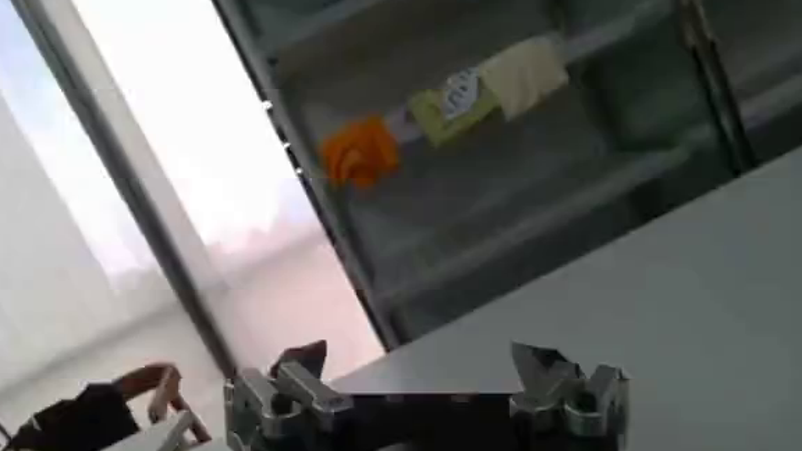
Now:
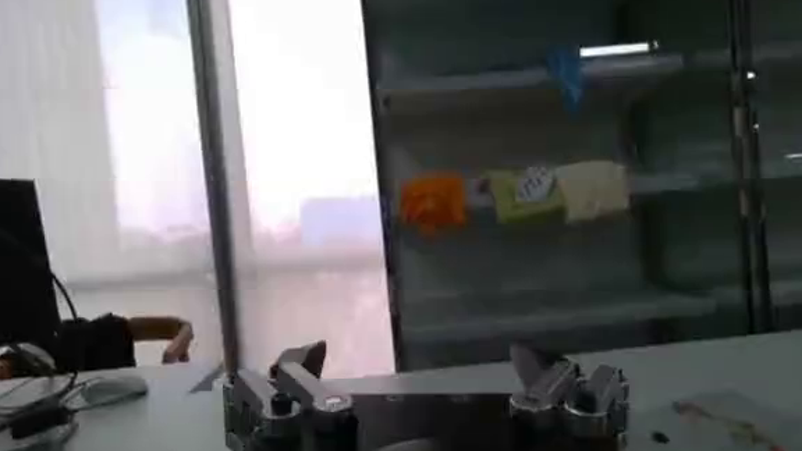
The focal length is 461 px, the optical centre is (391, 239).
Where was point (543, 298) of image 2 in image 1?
[514, 207]
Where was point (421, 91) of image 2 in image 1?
[300, 34]
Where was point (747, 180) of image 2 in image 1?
[685, 5]
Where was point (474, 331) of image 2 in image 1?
[451, 271]
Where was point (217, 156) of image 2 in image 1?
[132, 183]
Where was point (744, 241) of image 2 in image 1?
[700, 72]
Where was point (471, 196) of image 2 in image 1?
[398, 132]
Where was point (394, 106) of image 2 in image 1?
[284, 62]
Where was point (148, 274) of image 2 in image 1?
[116, 328]
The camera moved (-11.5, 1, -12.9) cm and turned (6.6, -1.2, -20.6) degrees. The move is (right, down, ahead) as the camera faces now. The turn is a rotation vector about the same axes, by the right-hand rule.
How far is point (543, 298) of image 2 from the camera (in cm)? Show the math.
Same point in image 1: (514, 207)
Lens distortion: small
With the camera's turn undone = (514, 207) rotated by (-6.6, 1.2, 20.6) degrees = (519, 307)
Parallax in x = 519 - 543 = -24 px
Pixels from centre = 519 - 391 = 128 px
Depth = (focal length * move right - pixels from centre * move ahead) / parallax = (461 * (-11.5) - 128 * (-12.9)) / (-24) = (-5301.5 - (-1651.2)) / (-24) = -3650.3 / (-24) = 152.1 cm
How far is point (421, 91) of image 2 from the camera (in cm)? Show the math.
Same point in image 1: (300, 34)
Lens distortion: small
With the camera's turn undone = (300, 34) rotated by (-6.6, 1.2, 20.6) degrees = (379, 78)
Parallax in x = 379 - 421 = -42 px
Pixels from centre = 379 - 391 = -12 px
Depth = (focal length * move right - pixels from centre * move ahead) / parallax = (461 * (-11.5) - (-12) * (-12.9)) / (-42) = (-5301.5 - 154.8) / (-42) = -5456.3 / (-42) = 129.9 cm
